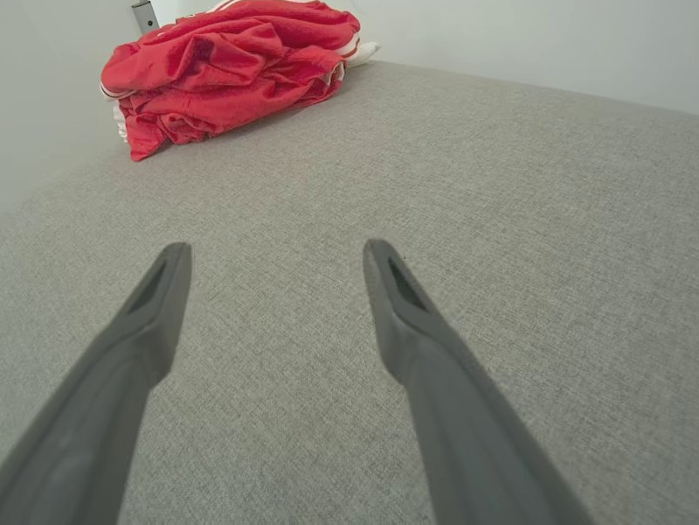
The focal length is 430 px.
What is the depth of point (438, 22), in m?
0.603
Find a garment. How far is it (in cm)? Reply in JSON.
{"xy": [231, 66], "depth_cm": 35.9}
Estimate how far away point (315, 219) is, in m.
0.272
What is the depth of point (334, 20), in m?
0.411
